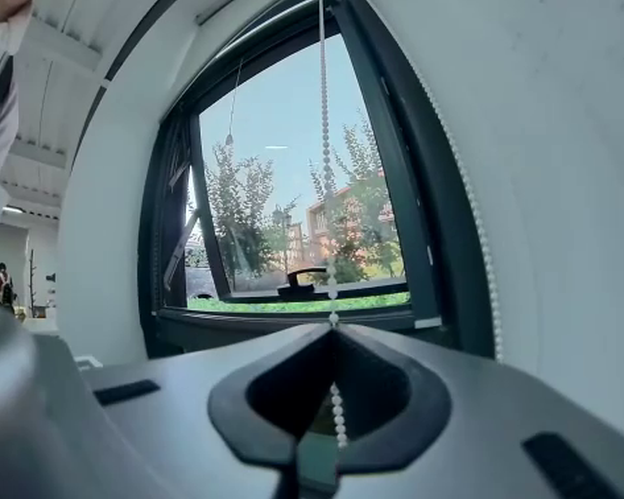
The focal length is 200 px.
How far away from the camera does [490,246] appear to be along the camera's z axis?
0.462 ft

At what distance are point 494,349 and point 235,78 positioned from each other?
0.878 m

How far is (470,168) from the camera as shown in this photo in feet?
0.482

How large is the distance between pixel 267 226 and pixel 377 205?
0.330 meters

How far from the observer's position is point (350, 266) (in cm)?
50.6

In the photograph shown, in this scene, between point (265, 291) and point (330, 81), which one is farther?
point (265, 291)

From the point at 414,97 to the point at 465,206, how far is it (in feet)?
0.515

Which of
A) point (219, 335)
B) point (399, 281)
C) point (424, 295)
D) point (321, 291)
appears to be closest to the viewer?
point (424, 295)

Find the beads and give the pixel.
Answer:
[337, 405]

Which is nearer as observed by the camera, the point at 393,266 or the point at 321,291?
the point at 393,266

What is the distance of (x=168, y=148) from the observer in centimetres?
57.3

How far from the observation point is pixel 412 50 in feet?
0.558

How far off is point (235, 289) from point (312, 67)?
2.499 feet

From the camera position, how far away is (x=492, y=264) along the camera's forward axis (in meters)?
0.140

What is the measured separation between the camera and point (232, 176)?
624mm

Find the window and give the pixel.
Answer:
[296, 209]

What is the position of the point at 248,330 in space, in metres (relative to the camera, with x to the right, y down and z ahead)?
(-0.112, 0.143, 0.341)

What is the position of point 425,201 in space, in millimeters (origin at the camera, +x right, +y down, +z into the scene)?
(143, -59, 221)

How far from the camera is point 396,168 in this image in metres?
0.234
